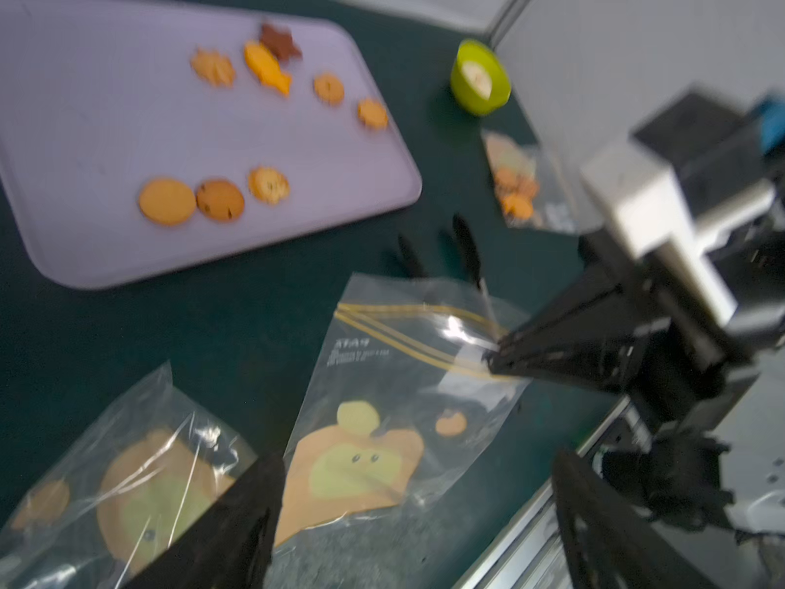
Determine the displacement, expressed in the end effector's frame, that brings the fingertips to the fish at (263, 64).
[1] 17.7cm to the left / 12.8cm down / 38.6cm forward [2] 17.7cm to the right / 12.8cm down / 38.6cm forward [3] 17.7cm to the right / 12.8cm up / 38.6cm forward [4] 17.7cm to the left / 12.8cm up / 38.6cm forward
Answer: 4
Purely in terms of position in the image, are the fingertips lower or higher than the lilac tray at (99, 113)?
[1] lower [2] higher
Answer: 1
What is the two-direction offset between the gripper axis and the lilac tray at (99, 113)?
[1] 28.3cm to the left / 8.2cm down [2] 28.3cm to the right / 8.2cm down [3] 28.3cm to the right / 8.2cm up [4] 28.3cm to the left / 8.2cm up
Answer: 4
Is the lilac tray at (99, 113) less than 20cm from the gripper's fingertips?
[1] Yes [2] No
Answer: 2
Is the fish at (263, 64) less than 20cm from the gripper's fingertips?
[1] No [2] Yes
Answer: 1
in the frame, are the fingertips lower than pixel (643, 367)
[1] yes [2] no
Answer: 1
